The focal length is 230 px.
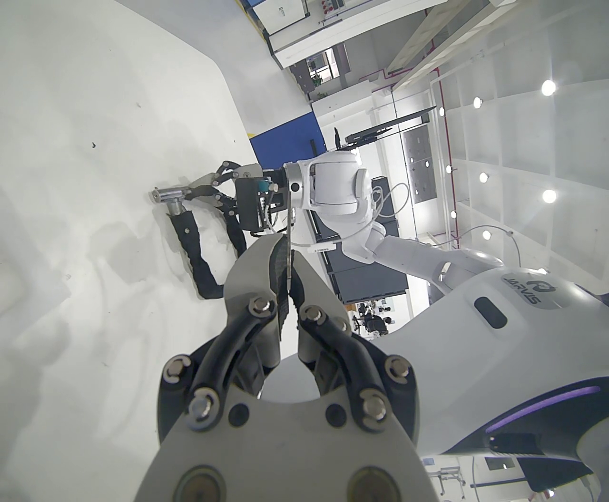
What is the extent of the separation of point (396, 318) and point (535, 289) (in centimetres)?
618.9

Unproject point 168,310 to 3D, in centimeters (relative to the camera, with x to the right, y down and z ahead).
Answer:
(-15.7, 7.2, 28.7)

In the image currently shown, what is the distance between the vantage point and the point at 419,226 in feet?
20.584

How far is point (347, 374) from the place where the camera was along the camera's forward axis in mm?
70

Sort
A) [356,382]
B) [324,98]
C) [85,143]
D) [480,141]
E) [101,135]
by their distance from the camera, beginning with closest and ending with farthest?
[356,382], [85,143], [101,135], [480,141], [324,98]

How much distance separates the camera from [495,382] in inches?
11.01

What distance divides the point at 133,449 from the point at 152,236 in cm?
23.3

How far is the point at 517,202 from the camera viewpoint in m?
3.734

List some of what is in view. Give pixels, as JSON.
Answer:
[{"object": "key", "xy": [289, 237]}]

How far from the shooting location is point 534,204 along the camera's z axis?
339.4 cm

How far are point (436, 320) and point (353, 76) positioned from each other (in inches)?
283.63

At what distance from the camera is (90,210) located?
0.227m

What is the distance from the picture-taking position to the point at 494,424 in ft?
0.896

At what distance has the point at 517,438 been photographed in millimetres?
264

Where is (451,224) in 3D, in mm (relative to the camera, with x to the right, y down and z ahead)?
(4269, -813, 5913)

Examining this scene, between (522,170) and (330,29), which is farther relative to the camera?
(330,29)

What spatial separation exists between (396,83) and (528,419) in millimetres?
7556

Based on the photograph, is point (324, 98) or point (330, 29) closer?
point (330, 29)
